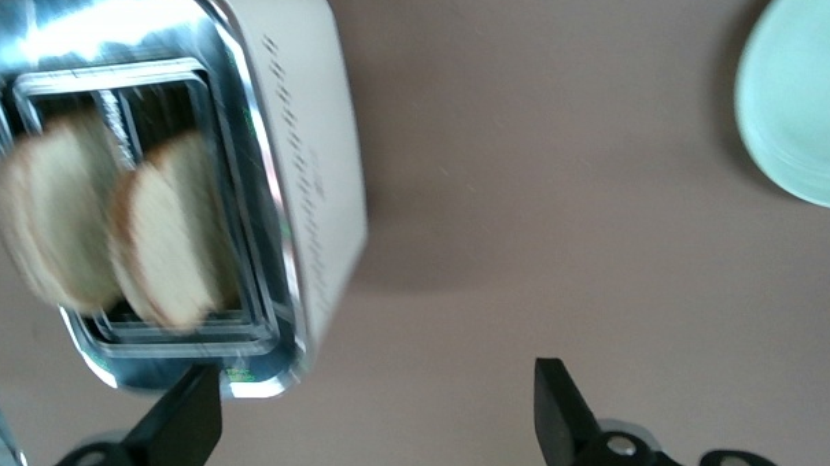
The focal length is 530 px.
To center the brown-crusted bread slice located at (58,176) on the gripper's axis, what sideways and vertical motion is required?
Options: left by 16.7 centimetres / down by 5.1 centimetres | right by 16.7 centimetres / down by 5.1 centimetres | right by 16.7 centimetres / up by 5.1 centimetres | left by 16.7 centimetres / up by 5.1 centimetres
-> left by 16.7 centimetres / up by 5.1 centimetres
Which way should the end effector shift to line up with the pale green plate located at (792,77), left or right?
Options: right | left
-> right
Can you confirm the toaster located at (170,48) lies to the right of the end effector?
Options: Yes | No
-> No
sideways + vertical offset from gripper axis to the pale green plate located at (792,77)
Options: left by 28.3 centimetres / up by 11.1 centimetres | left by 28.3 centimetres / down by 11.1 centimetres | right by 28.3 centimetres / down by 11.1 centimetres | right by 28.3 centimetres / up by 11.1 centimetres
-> right by 28.3 centimetres / up by 11.1 centimetres
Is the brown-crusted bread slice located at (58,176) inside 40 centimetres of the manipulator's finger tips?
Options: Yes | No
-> Yes
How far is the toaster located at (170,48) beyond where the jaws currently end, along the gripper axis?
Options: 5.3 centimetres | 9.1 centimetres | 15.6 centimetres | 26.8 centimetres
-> 9.1 centimetres
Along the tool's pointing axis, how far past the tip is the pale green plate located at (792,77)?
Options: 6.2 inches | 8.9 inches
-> 8.9 inches
